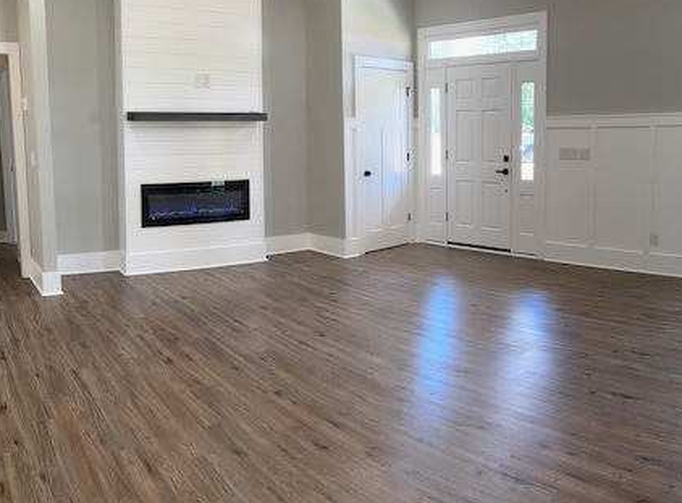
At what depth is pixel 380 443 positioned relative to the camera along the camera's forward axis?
125 inches

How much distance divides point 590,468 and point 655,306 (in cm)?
312

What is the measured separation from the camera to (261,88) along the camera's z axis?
7.62 meters

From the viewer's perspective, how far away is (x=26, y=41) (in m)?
6.09

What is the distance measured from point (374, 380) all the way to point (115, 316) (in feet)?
7.99

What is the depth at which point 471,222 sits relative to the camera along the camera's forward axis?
8319 millimetres

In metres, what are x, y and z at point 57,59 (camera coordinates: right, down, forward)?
(-2.74, -1.86, 6.66)

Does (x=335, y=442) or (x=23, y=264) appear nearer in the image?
(x=335, y=442)

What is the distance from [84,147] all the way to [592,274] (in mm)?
5213

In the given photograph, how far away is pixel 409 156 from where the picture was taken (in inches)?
340

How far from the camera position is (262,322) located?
5239 millimetres

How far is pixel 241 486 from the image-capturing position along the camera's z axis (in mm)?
2796

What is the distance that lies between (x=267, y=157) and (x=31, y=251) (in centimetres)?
276

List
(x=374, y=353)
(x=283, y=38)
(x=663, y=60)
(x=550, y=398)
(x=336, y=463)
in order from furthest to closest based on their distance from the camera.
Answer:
(x=283, y=38)
(x=663, y=60)
(x=374, y=353)
(x=550, y=398)
(x=336, y=463)

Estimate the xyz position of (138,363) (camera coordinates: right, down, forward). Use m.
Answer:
(-1.28, 0.71, 4.32)

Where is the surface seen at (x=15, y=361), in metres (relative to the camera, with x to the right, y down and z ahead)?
(-2.08, 0.70, 4.34)

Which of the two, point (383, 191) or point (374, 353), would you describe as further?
point (383, 191)

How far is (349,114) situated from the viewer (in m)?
7.74

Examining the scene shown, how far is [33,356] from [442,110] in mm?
5645

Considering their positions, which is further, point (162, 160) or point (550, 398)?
point (162, 160)

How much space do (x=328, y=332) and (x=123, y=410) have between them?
69.7 inches

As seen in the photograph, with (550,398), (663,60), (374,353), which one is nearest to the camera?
(550,398)

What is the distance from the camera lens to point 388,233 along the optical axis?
8444mm
